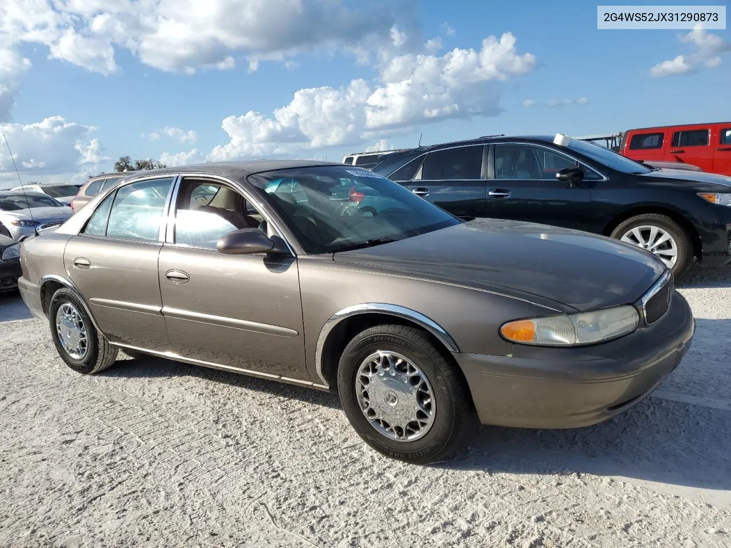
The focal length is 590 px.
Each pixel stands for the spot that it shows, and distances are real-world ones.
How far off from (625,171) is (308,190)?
4001mm

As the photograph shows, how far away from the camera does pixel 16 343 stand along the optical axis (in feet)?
18.2

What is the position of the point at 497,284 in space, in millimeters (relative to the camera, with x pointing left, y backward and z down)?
(-584, -2621, 47)

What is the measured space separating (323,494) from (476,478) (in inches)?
27.5

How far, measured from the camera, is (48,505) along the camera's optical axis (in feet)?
8.90

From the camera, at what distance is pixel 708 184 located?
19.0 ft

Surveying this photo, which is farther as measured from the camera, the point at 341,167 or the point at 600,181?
the point at 600,181

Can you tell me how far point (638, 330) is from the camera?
264 cm

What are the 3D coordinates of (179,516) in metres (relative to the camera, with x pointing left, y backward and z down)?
(0.80, -2.55, 1.05)

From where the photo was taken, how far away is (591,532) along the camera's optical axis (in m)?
2.24

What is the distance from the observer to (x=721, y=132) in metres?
13.1

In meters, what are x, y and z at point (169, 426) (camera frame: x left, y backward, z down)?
(1.14, -3.44, 0.89)

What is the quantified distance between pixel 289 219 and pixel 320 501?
152 cm

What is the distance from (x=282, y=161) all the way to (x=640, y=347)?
2632 mm

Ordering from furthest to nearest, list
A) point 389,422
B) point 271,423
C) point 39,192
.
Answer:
point 39,192 > point 271,423 > point 389,422

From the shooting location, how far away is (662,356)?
8.64ft

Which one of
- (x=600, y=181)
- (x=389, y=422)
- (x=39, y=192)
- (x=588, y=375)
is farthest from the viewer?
(x=39, y=192)

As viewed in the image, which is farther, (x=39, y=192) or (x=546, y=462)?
(x=39, y=192)

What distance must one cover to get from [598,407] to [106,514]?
7.16 ft

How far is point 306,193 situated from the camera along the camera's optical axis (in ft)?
11.8

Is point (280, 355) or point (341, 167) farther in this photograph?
point (341, 167)

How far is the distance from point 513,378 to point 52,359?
4074mm

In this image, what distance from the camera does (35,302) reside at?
478cm
